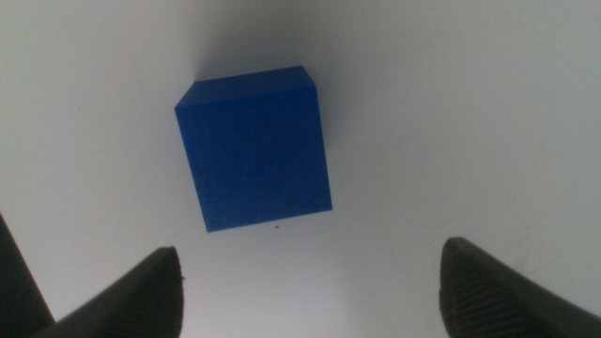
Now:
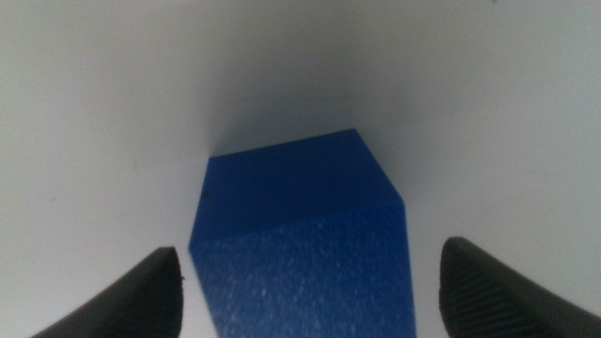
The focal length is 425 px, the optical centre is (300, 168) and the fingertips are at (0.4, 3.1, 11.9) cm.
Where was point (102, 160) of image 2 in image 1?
[117, 80]
